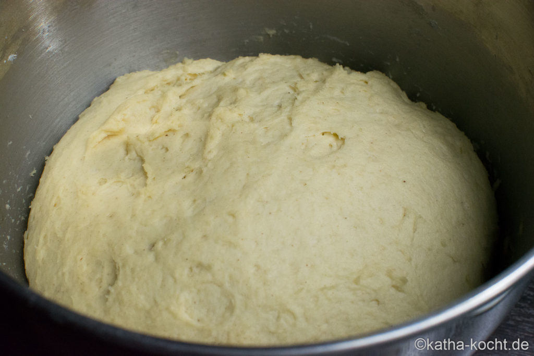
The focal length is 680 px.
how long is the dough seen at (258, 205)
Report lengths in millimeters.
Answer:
Around 200 millimetres long.
